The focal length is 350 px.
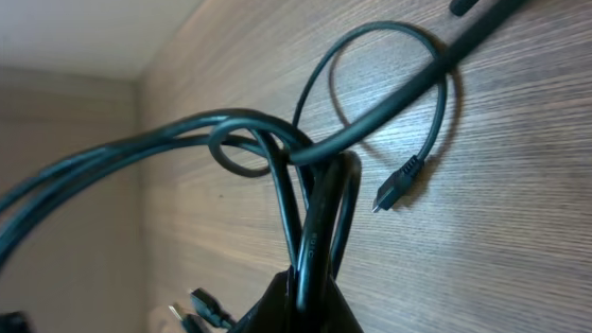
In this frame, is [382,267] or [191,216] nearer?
[382,267]

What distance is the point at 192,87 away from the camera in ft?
1.86

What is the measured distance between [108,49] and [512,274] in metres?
0.76

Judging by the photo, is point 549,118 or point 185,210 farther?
point 185,210

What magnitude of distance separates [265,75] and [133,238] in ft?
2.21

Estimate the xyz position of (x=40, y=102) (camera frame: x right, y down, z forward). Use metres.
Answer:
(-0.569, -0.143, 0.775)

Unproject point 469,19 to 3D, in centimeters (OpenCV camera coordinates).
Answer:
(10.5, -8.9, 20.2)

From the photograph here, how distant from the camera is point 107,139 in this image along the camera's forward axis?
0.85 metres

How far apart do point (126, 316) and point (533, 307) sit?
0.91 m

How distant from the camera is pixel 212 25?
49.6 centimetres

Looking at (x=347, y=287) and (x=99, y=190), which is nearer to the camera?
(x=347, y=287)

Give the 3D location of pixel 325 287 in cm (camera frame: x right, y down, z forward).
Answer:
(0.7, 2.7, 7.7)

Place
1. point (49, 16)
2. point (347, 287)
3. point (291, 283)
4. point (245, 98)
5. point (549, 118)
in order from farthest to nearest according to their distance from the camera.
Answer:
1. point (49, 16)
2. point (245, 98)
3. point (347, 287)
4. point (549, 118)
5. point (291, 283)

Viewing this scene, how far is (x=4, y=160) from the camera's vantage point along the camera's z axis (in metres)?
0.74

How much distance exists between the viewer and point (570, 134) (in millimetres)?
165

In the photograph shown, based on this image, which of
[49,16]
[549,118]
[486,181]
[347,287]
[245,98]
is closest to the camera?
[549,118]

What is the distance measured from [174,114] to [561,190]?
1.993 ft

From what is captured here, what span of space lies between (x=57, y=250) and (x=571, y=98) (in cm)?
93.4

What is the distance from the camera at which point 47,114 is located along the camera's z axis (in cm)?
78.2

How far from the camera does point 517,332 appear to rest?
188 mm

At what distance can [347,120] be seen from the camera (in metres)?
0.29

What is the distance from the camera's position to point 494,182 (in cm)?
19.4

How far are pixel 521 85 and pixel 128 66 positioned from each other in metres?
0.81
